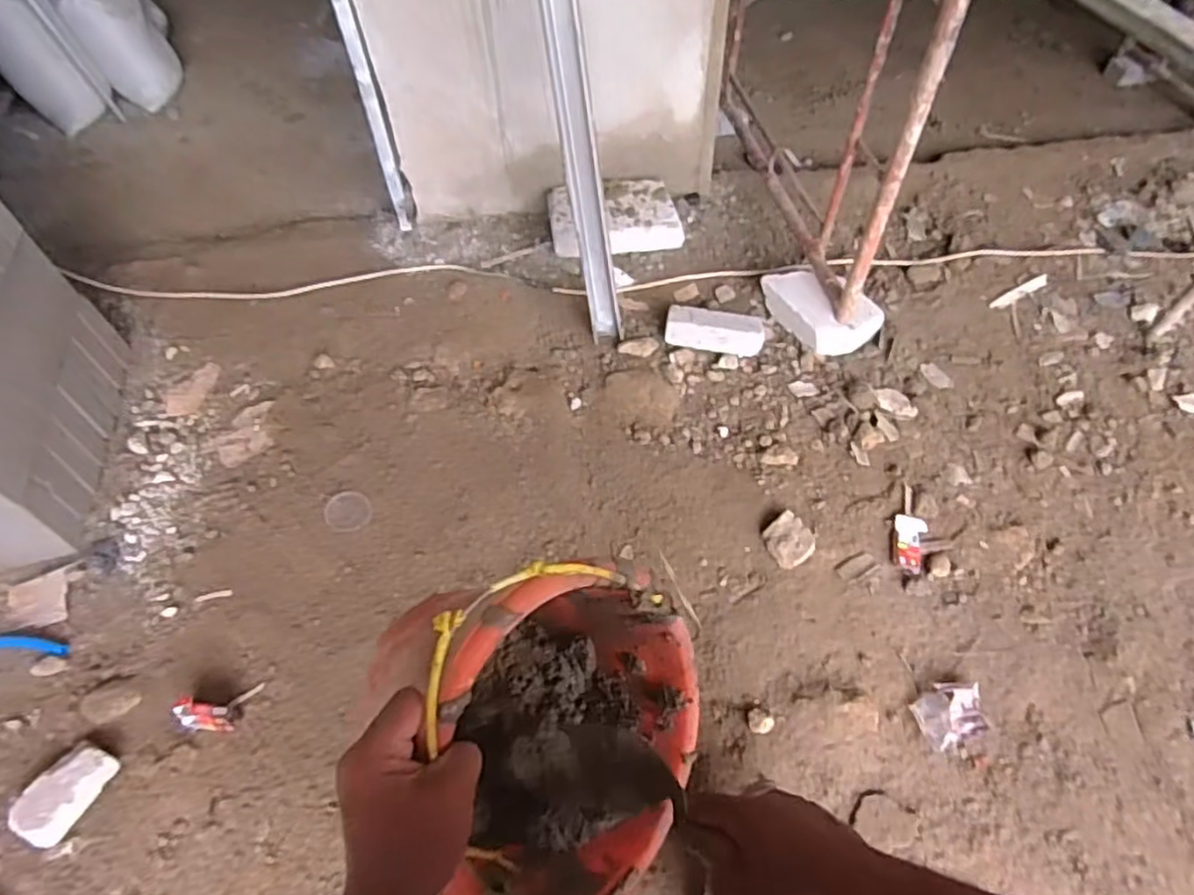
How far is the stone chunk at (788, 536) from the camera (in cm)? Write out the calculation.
Edges: (772, 519), (806, 562)
Physical size ≈ 12.0 cm
Size in pixels = sqrt((806 - 772)^2 + (562 - 519)^2) = 55 px
Focal length ≈ 690 px
Depth = focal length * physical size / size in pixels = 690 * 12.0 / 55 = 150.5 cm
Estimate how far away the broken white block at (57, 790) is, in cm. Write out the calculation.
Edges: (100, 747), (23, 842)
Physical size ≈ 20.8 cm
Size in pixels = sqrt((100 - 23)^2 + (842 - 747)^2) = 122 px
Depth = focal length * physical size / size in pixels = 690 * 20.8 / 122 = 117.6 cm
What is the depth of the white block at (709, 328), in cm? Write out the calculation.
Edges: (665, 323), (766, 340)
Physical size ≈ 27.3 cm
Size in pixels = sqrt((766 - 665)^2 + (340 - 323)^2) = 102 px
Depth = focal length * physical size / size in pixels = 690 * 27.3 / 102 = 184.7 cm
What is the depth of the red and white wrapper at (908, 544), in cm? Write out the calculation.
Edges: (912, 515), (905, 572)
Physical size ≈ 12.8 cm
Size in pixels = sqrt((912 - 905)^2 + (572 - 515)^2) = 57 px
Depth = focal length * physical size / size in pixels = 690 * 12.8 / 57 = 154.9 cm
